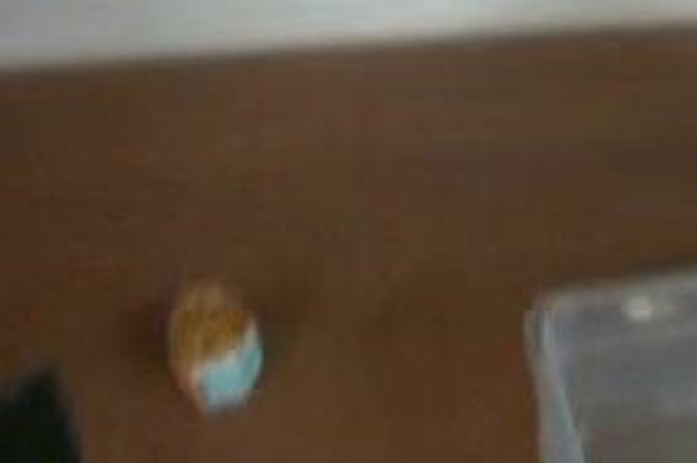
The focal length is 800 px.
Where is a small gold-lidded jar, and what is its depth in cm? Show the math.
Location: (213, 336)
Opposite edges: (204, 284), (225, 408)
Size in the image = sqrt((225 - 204)**2 + (408 - 284)**2) = 126 px
True size ~ 6.7 cm
Depth = focal length * true size / size in the image = 800 * 6.7 / 126 = 42.5 cm
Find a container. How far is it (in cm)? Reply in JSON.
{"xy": [695, 365], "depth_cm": 40.4}
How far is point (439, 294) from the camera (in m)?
0.483
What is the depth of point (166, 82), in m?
0.635
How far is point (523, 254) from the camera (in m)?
0.507
